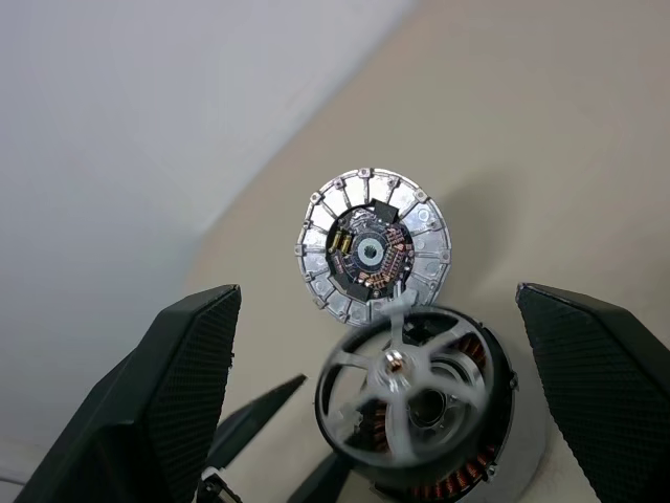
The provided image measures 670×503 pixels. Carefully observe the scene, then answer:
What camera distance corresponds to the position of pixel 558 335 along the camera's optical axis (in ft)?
0.279

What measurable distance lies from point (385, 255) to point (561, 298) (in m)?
0.135

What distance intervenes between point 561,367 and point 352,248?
150mm

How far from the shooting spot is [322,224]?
0.230 m

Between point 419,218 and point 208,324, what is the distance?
5.73 inches

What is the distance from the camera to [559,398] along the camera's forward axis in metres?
0.085

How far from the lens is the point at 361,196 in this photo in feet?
0.705

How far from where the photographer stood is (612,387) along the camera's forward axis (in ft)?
0.223

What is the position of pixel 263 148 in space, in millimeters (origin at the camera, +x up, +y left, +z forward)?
(169, 108, 660)

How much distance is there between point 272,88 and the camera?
0.587 metres

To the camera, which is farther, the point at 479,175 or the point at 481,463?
the point at 479,175

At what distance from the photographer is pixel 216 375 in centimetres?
8.3

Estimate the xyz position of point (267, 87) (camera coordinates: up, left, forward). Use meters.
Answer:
(0.237, 0.090, 0.586)

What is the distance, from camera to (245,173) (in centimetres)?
69.5

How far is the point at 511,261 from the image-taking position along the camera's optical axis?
21.6 centimetres

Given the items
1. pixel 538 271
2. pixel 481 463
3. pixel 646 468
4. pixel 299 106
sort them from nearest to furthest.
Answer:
pixel 646 468
pixel 481 463
pixel 538 271
pixel 299 106

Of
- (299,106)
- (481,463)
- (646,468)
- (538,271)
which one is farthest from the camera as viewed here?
(299,106)

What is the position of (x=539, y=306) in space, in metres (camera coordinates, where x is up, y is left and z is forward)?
(-0.012, -0.047, 0.093)

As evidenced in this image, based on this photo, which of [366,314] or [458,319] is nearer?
[458,319]

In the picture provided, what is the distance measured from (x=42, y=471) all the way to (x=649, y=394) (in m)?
0.088

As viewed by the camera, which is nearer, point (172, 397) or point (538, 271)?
point (172, 397)

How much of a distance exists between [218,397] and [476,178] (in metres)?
0.230
